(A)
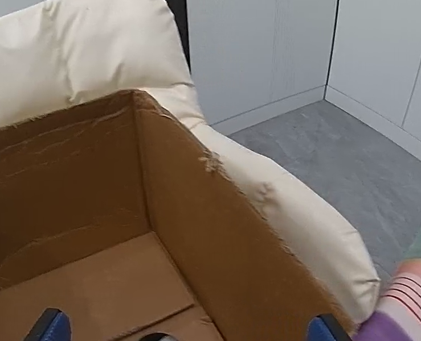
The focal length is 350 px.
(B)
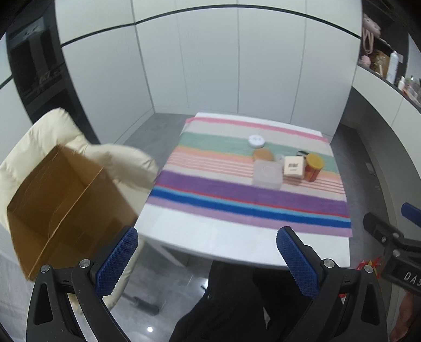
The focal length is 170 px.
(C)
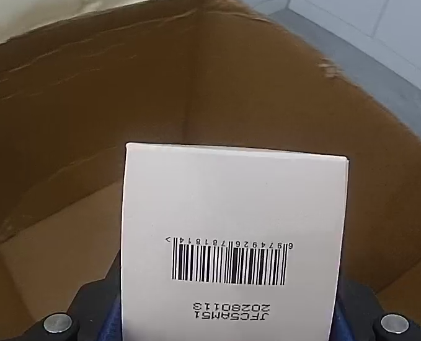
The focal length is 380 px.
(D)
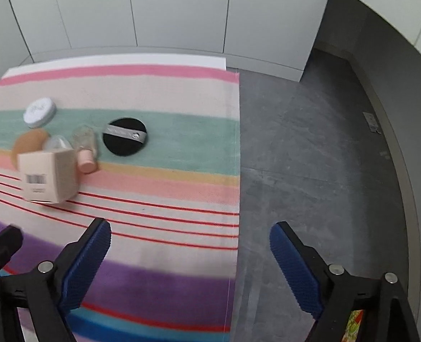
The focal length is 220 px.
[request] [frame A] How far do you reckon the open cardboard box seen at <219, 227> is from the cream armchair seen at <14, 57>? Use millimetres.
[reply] 376 mm.
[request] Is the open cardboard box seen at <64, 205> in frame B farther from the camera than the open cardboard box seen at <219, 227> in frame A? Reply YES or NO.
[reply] YES.
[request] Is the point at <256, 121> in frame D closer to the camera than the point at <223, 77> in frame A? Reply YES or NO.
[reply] YES.
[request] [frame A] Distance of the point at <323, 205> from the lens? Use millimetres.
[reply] 363 mm.
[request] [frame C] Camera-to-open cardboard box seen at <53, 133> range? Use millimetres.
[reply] 333 mm.
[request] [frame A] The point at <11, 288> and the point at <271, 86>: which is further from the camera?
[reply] The point at <271, 86>.
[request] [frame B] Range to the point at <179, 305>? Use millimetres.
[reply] 568 mm.
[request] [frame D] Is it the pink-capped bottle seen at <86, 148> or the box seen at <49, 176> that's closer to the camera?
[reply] The box.
